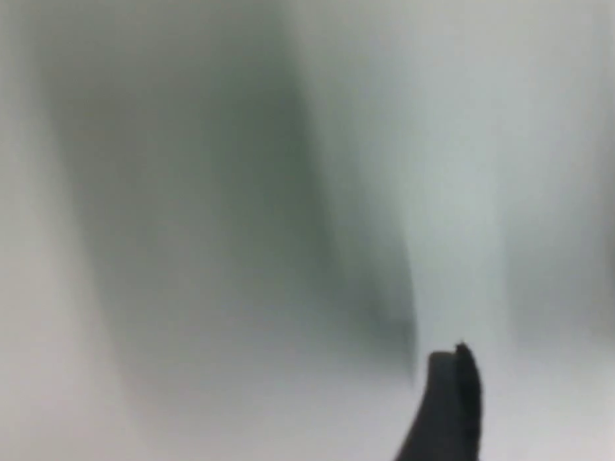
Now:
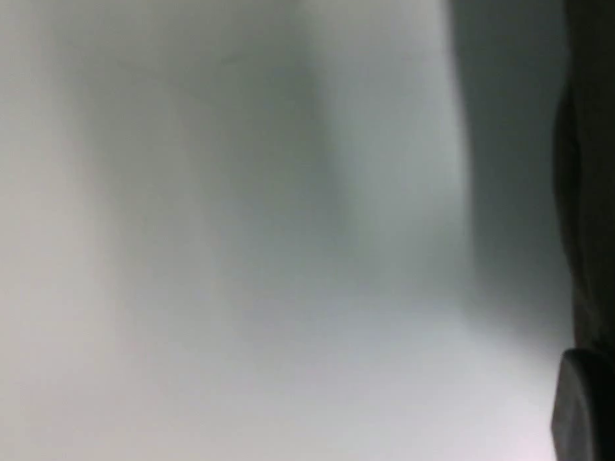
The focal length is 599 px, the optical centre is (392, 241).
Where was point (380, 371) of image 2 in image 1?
[451, 316]
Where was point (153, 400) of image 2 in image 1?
[207, 338]
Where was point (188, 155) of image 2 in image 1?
[266, 63]
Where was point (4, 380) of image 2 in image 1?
[44, 309]
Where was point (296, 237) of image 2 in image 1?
[372, 162]
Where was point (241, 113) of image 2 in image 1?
[326, 21]
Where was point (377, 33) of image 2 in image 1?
out of view
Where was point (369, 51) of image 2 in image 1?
out of view
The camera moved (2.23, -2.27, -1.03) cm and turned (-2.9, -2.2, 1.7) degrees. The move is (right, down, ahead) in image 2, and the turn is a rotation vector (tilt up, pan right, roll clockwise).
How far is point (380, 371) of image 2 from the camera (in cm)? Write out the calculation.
Same point in image 1: (451, 316)
Lens distortion: small
With the camera's turn undone = (451, 316) rotated by (2.9, 2.2, -1.7) degrees = (476, 284)
Parallax in x = 476 - 380 = 96 px
Pixels from centre = 476 - 392 = 84 px
Depth = (focal length * move right - pixels from centre * move ahead) / parallax = (599 * 2.23 - 84 * (-1.03)) / 96 = (1335.77 - (-86.52)) / 96 = 1422.29 / 96 = 14.8 cm
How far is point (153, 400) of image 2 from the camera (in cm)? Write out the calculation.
Same point in image 1: (207, 338)
Lens distortion: small
With the camera's turn undone = (207, 338) rotated by (2.9, 2.2, -1.7) degrees = (236, 311)
Parallax in y = 311 - 400 = -89 px
Pixels from centre = 311 - 241 = 70 px
Depth = (focal length * move down - pixels from centre * move ahead) / parallax = (599 * (-2.27) - 70 * (-1.03)) / (-89) = (-1359.73 - (-72.1)) / (-89) = -1287.63 / (-89) = 14.5 cm
